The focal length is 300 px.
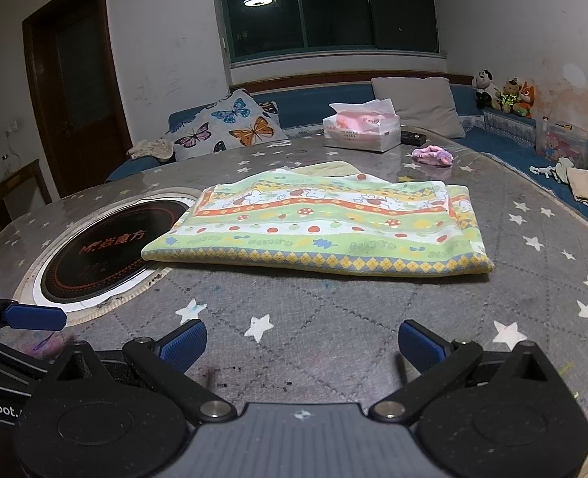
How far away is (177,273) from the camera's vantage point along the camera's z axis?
0.257 meters

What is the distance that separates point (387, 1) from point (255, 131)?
6.849 ft

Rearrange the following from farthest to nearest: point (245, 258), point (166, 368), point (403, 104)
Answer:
point (403, 104), point (245, 258), point (166, 368)

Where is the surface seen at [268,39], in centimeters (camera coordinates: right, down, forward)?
(-23.7, -177.5, 221.0)

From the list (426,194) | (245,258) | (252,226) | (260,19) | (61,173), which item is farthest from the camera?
(260,19)

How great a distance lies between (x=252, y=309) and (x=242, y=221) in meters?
0.099

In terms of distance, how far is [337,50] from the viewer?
2254mm

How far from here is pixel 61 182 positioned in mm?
1912

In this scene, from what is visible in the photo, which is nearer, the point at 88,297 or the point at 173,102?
the point at 88,297

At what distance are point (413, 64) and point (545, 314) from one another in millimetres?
2876

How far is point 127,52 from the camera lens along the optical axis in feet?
5.065

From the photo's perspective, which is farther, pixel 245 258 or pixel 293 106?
pixel 293 106

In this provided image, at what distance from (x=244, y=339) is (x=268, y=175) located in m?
0.219

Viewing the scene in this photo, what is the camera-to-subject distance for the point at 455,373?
0.067 m

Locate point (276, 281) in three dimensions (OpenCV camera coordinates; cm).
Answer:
(-1.4, 3.3, 23.0)

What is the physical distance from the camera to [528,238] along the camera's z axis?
22.5 cm

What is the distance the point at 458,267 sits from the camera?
18.9 centimetres

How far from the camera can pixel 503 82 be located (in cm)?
163.5

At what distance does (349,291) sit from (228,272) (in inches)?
4.09

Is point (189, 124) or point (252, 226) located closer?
point (252, 226)

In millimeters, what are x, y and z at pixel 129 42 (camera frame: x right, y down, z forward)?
(-1162, -1389, 1506)

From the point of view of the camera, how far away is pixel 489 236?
23.9cm

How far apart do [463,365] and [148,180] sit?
61.0cm
